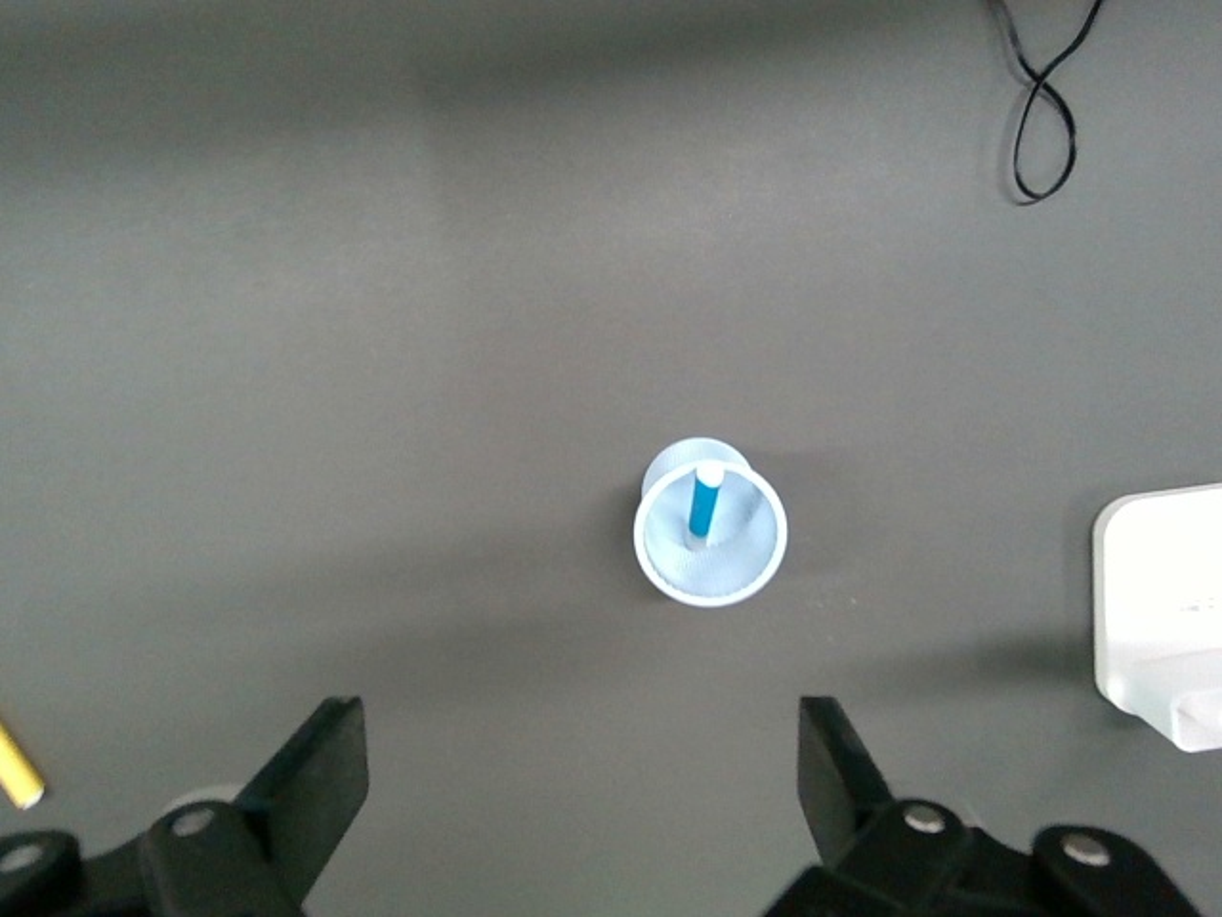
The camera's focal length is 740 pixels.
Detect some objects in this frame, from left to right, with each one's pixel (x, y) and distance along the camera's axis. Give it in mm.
- blue marker: [709, 476], 424 mm
- white plastic cup: [745, 545], 497 mm
- black cable: [1039, 85], 468 mm

